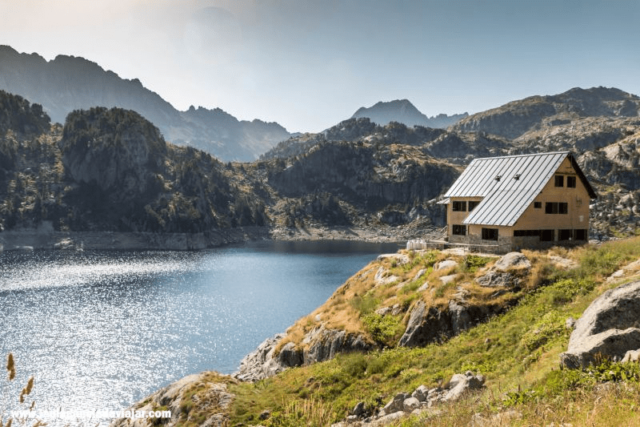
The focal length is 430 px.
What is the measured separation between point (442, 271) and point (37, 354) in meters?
67.8

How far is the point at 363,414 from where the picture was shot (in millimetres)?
24219

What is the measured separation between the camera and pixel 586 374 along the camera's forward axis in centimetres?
1458

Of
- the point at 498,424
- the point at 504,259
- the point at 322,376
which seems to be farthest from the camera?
the point at 504,259

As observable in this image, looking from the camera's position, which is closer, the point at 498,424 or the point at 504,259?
the point at 498,424

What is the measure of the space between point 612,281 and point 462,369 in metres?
12.7

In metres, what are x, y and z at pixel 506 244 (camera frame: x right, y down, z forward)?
(18.60, 3.12, 43.50)

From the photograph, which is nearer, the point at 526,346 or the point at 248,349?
the point at 526,346

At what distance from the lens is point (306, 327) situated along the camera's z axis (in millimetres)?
40750

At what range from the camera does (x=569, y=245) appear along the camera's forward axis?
155ft

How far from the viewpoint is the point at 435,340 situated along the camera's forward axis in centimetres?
3028

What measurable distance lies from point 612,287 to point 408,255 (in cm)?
2064

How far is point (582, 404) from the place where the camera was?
1120 cm

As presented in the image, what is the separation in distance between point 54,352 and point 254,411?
61.4 m

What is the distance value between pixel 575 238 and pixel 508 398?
139 feet

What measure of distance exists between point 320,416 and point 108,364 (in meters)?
68.7

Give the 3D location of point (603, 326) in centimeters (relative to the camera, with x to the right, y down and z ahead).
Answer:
(1198, 477, 1838)

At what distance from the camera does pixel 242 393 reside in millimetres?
29234

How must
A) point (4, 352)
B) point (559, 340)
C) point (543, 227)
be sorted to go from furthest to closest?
point (4, 352) > point (543, 227) > point (559, 340)

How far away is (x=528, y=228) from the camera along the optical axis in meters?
45.7

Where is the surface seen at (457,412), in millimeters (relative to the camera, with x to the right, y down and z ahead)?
(4342, 6304, 13766)

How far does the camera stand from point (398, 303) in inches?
1425

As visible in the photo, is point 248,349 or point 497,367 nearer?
point 497,367
